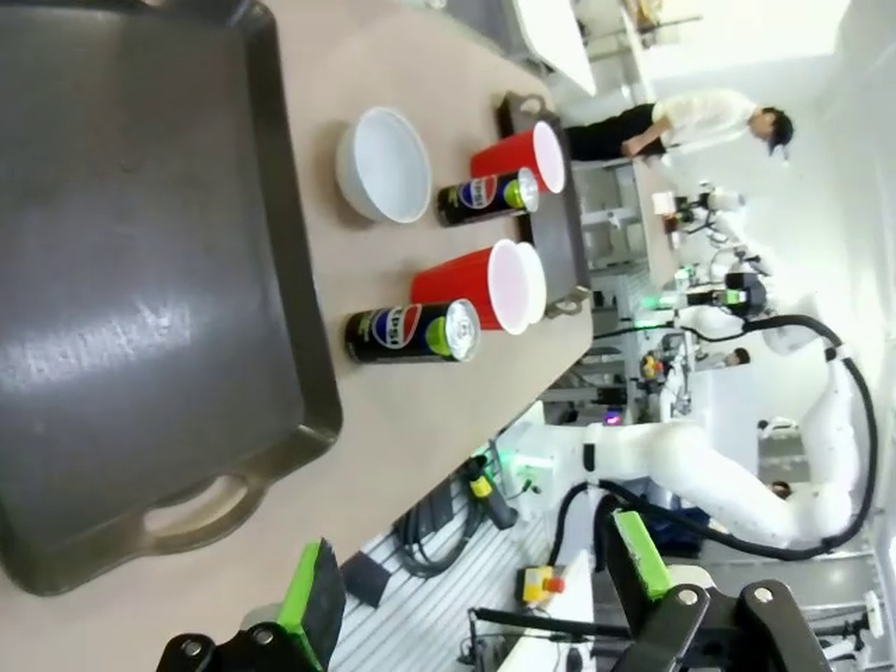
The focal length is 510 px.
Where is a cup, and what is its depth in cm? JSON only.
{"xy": [490, 276], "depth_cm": 48.0}
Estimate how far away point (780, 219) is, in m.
3.761
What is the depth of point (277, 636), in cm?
9.3
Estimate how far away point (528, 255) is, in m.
0.578
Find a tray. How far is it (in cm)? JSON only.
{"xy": [165, 367], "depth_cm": 30.0}
